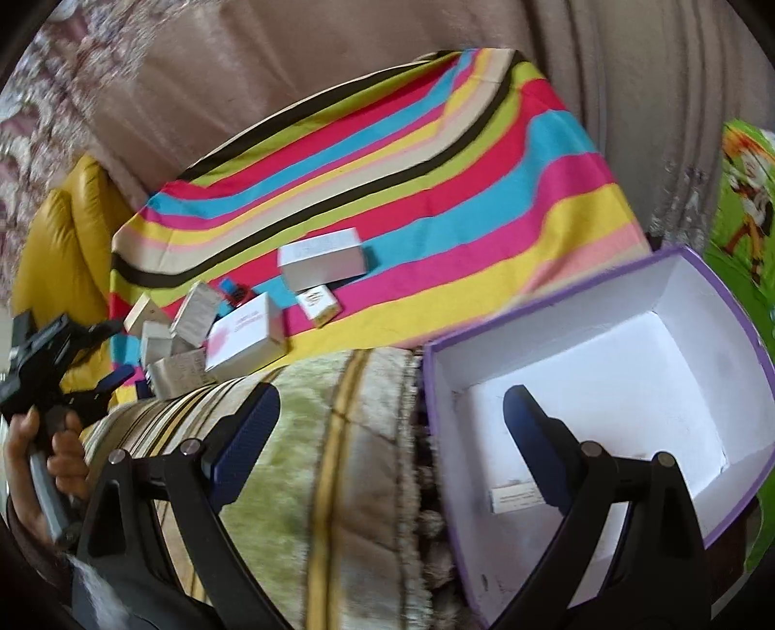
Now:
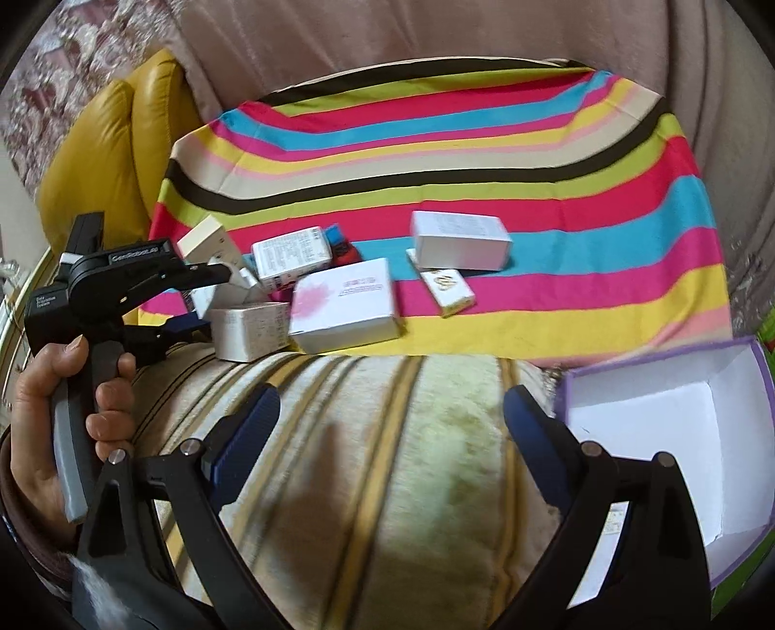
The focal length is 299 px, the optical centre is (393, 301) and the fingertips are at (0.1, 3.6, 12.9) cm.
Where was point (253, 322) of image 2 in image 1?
[173, 367]
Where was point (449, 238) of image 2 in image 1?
[303, 261]
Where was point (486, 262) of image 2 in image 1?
[349, 270]
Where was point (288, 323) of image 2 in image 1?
[206, 363]
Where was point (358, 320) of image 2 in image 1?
[245, 347]
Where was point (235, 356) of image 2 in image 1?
[167, 396]
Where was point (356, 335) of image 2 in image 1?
[254, 359]
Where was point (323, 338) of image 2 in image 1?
[231, 367]
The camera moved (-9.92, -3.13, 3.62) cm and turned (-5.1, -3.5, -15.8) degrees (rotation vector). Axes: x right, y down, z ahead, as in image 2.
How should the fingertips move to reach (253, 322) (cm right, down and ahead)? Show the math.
In image 1: (173, 367)
Lens distortion: too large to triangulate
Estimated depth: about 21.1 cm
Right of the camera: about -10.7 cm
Down from the camera: about 1.6 cm
From the fingertips = (right, down, depth) - fingertips = (-10.7, 1.6, 21.1) - (0.1, 3.6, 12.9) = (-10.8, -2.0, 8.2) cm
Is that point where the fingertips would close? no
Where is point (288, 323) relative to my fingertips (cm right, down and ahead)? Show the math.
In image 1: (206, 363)
Lens distortion: too large to triangulate
Estimated depth: about 25.5 cm
Right of the camera: about -9.4 cm
Down from the camera: about 2.0 cm
From the fingertips = (right, down, depth) - fingertips = (-9.4, 2.0, 25.5) - (0.1, 3.6, 12.9) = (-9.5, -1.6, 12.6) cm
Is that point where the fingertips would close? no
